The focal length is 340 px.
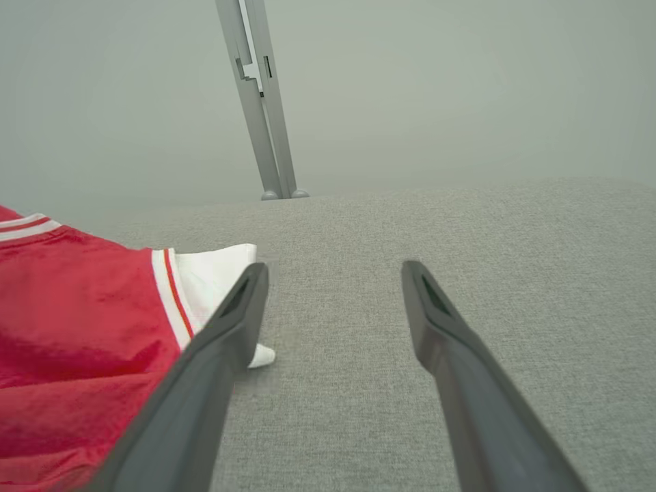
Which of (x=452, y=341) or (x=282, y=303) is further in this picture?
(x=282, y=303)

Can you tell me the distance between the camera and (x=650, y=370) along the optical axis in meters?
0.195

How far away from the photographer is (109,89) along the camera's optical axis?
0.638 m

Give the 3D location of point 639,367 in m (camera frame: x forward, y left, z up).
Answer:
(0.197, -0.186, -0.073)

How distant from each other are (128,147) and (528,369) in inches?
31.33

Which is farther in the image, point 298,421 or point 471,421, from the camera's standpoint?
point 298,421

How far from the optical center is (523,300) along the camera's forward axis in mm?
249

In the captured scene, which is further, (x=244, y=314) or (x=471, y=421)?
(x=244, y=314)

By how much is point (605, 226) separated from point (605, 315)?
0.420ft

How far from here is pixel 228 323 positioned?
84 mm

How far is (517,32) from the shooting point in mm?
545

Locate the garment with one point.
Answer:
[22,329]

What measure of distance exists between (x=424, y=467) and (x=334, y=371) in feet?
0.236

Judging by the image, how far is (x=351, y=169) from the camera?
702 mm

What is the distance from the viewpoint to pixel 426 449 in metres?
0.177

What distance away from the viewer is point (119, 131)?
688mm

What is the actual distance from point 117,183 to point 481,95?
78.4cm

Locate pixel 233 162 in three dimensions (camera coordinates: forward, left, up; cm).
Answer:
(71.6, 20.2, 17.8)
